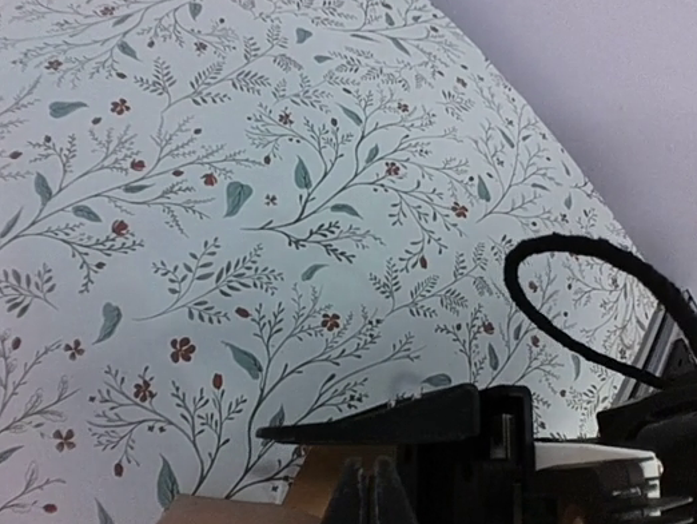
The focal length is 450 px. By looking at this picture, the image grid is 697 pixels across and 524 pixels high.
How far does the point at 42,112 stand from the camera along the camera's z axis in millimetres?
288

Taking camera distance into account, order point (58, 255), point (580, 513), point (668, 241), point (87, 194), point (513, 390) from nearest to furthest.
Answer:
point (580, 513) < point (513, 390) < point (58, 255) < point (87, 194) < point (668, 241)

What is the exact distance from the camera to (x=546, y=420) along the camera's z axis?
1.170 ft

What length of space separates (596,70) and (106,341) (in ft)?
2.14

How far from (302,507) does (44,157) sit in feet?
0.97

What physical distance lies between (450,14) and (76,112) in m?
0.60

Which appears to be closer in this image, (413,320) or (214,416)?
(214,416)

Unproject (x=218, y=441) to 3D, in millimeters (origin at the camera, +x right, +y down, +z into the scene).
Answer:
(-79, 108, 253)

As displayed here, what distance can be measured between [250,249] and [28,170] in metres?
0.18

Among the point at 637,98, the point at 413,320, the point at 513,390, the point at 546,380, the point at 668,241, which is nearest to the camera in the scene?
the point at 513,390

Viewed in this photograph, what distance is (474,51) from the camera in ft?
1.92

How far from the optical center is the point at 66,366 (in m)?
0.23

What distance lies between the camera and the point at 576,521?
9.6cm

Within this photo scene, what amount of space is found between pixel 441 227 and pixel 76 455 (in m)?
0.34

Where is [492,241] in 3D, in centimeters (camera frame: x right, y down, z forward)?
(13.8, -1.9, 42.2)

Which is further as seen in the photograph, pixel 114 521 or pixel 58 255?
pixel 58 255

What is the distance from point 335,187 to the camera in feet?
1.22

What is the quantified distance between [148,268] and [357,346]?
0.500ft

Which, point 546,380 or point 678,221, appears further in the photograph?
point 678,221

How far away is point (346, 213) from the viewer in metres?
0.36

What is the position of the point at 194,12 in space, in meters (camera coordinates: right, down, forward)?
(-0.159, -0.250, 0.397)

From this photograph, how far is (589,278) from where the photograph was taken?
1.522ft

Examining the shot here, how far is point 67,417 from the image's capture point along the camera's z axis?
0.22 m
